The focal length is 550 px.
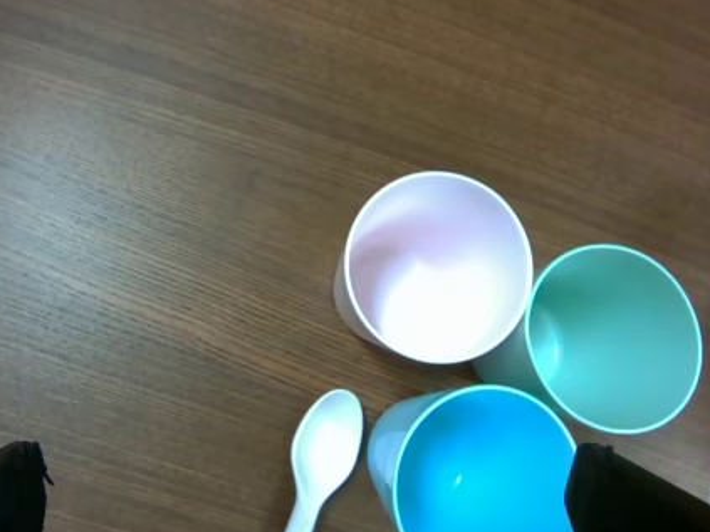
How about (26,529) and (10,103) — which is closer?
(26,529)

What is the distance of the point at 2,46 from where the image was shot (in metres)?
0.278

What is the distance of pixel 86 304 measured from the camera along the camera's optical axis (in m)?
0.263

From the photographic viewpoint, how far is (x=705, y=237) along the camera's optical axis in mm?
342

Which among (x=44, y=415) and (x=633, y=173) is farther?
(x=633, y=173)

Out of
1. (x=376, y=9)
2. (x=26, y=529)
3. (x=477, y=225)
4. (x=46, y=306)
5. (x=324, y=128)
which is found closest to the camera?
(x=26, y=529)

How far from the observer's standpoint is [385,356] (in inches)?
11.40

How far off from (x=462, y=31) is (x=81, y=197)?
0.787 feet

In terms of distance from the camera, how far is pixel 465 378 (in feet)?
0.971

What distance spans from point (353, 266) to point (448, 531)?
13.4cm

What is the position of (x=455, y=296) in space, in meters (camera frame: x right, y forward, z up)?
(0.049, 0.272, -0.015)

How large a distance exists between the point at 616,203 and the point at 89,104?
30.5 cm

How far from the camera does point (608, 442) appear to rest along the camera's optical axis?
306 millimetres

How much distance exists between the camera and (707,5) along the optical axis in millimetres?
374

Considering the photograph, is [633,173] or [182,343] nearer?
[182,343]

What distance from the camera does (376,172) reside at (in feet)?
1.010

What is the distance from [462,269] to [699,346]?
0.099 meters

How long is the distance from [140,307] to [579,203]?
0.254 metres

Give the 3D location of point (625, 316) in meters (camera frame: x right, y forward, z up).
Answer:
(0.122, 0.257, -0.023)

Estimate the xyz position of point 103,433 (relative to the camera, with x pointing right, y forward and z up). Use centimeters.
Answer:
(-12.3, 25.4, -8.2)

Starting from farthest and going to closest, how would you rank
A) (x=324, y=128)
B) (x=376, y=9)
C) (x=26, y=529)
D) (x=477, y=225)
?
(x=376, y=9)
(x=324, y=128)
(x=477, y=225)
(x=26, y=529)

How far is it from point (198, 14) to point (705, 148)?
1.038 ft

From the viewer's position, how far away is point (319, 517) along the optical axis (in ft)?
0.878
